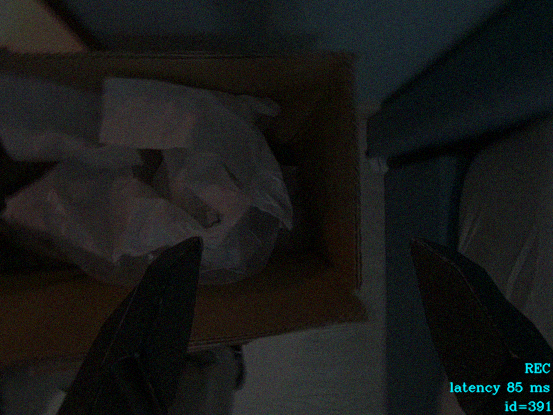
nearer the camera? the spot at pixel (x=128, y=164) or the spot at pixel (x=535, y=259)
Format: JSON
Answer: {"estimate": "spot at pixel (x=128, y=164)"}
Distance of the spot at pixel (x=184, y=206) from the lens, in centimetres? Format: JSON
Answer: {"estimate_cm": 27.4}
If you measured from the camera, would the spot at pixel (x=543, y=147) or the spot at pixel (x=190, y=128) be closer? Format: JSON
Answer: {"estimate": "spot at pixel (x=190, y=128)"}
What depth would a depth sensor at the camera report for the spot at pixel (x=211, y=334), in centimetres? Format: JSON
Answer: {"estimate_cm": 25.7}
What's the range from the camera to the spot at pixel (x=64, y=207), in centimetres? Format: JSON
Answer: {"estimate_cm": 27.9}
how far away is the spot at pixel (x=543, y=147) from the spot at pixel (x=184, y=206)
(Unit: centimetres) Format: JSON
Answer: {"estimate_cm": 39.1}
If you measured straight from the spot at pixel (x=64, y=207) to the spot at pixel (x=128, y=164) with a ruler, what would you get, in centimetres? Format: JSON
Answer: {"estimate_cm": 6.1}
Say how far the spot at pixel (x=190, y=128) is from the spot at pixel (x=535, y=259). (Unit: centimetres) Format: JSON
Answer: {"estimate_cm": 36.6}
